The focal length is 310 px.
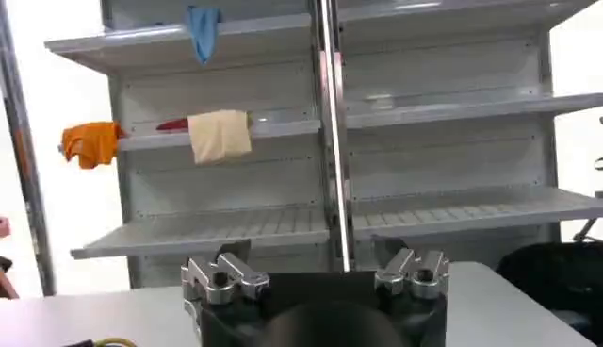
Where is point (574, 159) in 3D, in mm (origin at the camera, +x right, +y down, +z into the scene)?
(1270, -85, 1425)

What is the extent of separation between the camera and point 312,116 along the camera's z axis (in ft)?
4.554

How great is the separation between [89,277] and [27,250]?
374 mm

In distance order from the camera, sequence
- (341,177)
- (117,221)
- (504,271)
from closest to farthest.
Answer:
(341,177), (504,271), (117,221)

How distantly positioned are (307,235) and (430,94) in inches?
34.57

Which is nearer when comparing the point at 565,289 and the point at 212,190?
the point at 565,289

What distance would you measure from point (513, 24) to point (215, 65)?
1.273 metres

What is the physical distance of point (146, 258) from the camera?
140.6 centimetres

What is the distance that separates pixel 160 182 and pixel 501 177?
1.564m

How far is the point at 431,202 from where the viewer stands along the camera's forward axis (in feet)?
4.117

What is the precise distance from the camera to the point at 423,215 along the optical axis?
43.31 inches

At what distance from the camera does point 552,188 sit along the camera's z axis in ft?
4.297

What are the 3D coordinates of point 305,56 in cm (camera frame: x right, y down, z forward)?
(0.9, -53.5, 135.2)

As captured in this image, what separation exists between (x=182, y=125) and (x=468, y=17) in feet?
3.659

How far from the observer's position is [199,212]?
1.410 metres

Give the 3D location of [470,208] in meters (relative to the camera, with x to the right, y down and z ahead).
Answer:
(0.612, 0.113, 1.120)

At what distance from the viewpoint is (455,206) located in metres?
1.165

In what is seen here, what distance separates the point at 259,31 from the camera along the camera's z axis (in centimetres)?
102.9

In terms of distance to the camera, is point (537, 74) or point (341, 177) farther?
point (537, 74)

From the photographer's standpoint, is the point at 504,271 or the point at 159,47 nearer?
the point at 159,47

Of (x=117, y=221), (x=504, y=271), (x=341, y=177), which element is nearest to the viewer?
(x=341, y=177)

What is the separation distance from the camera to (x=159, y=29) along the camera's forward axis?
101.9 cm

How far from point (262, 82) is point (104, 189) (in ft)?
3.389
